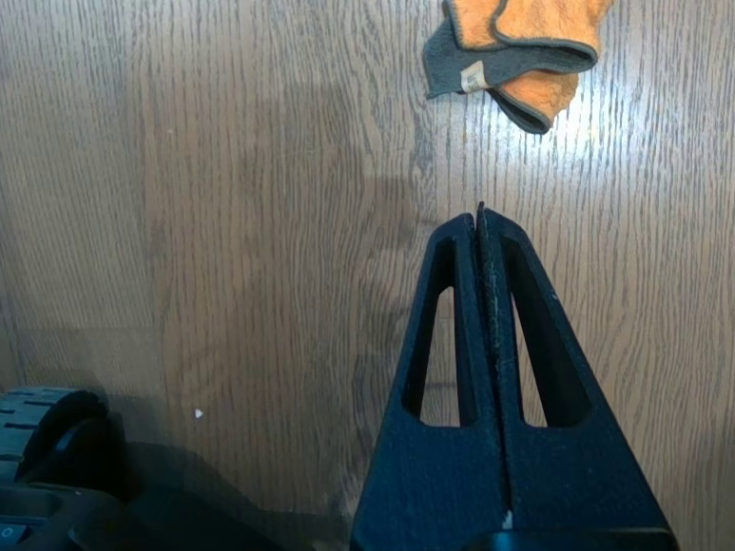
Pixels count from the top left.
Query: distance the cloth at (531, 19) and the bare floor at (215, 199)
No need to be exact. Tell me briefly.
Result: approx 29 cm
Query: So how far away from us is the spot at (405, 28) in this picture? No need to be exact. Tell me briefly.
Result: Close to 48 cm.
Query: Which one is more in the foreground, the cloth at (531, 19) or the bare floor at (215, 199)? Answer in a sentence.
Result: The cloth is nearer the lens.
Query: how far away is the spot at (215, 88) from the spot at (405, 28)
No need to be exact. Tell me briefly.
Result: About 16 cm.
